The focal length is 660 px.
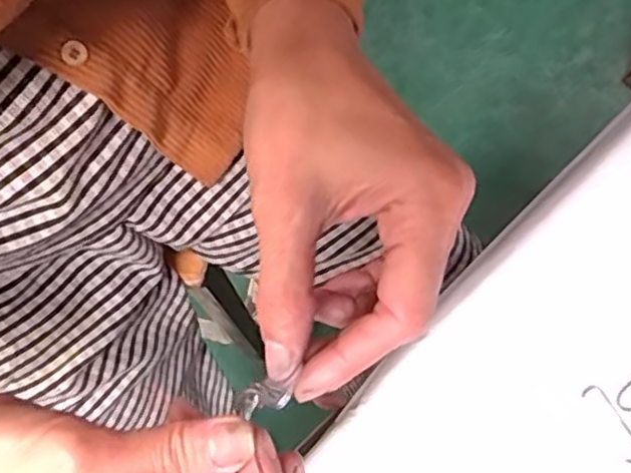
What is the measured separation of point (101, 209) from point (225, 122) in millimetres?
90

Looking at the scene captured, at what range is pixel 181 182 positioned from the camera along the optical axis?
0.420m

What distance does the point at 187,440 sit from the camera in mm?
200

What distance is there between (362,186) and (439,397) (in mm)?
159

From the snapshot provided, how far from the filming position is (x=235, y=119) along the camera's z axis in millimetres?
408

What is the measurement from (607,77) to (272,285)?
1.225 metres

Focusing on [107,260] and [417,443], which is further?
[107,260]

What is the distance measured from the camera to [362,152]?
206 mm

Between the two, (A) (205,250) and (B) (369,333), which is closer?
(B) (369,333)

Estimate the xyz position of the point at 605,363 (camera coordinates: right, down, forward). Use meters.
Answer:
(0.143, 0.063, 0.321)

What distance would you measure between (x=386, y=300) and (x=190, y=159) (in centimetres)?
23.2

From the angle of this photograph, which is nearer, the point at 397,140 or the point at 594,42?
the point at 397,140

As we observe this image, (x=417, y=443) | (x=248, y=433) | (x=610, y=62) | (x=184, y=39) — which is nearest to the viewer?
(x=248, y=433)

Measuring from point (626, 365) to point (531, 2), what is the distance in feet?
3.797

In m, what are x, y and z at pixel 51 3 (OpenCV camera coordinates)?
(-0.119, -0.105, 0.300)

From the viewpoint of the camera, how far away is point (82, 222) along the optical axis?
1.252 ft

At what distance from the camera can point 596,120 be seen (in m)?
1.253

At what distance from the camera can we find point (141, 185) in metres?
0.393

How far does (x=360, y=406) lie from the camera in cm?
32.0

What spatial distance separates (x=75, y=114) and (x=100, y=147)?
26mm

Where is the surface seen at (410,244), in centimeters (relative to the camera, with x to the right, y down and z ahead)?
(2.9, 0.2, 20.2)

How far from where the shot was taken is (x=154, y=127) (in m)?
0.365

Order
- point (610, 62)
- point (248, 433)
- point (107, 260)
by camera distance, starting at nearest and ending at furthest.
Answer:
1. point (248, 433)
2. point (107, 260)
3. point (610, 62)
